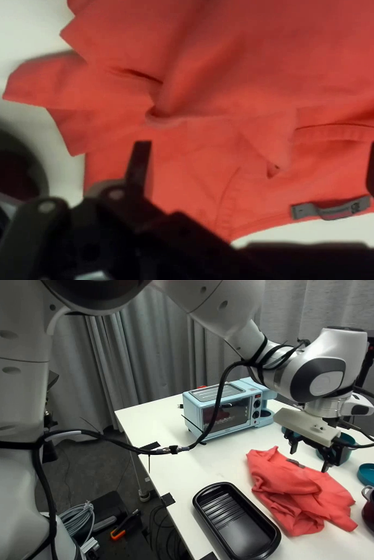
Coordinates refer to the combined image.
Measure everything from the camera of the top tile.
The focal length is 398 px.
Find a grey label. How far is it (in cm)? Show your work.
Position in the image: (331, 212)
Edge pixels: (291, 215), (370, 205)
Size in pixels = sqrt((370 - 291)^2 + (215 - 205)^2) = 80 px
Physical size: about 6.7 cm
Distance from the camera = focal length * physical size / size in pixels = 398 * 6.7 / 80 = 33.3 cm
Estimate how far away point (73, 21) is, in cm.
23.4
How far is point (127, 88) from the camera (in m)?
0.266
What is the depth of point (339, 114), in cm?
31.1
